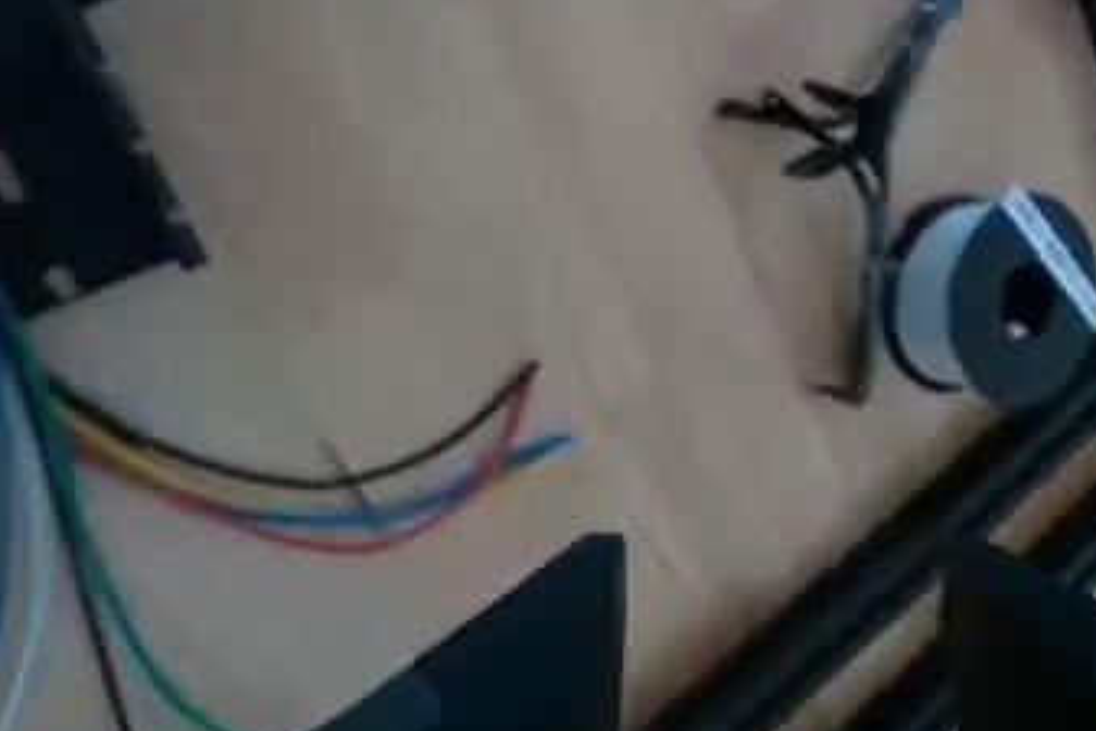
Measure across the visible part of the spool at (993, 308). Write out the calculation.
Real span ~ 6.4 cm
Edges: (993, 200), (993, 403)
Span in the image = 403 - 200 = 203 px
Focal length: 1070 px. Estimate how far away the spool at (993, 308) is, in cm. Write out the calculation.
Distance from the camera = focal length * real span / span in the image = 1070 * 6.4 / 203 = 33.7 cm
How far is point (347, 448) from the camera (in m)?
0.269
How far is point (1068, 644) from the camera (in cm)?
7.9
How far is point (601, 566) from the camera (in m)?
0.096
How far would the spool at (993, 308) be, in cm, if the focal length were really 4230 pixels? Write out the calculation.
Distance from the camera = focal length * real span / span in the image = 4230 * 6.4 / 203 = 133.4 cm
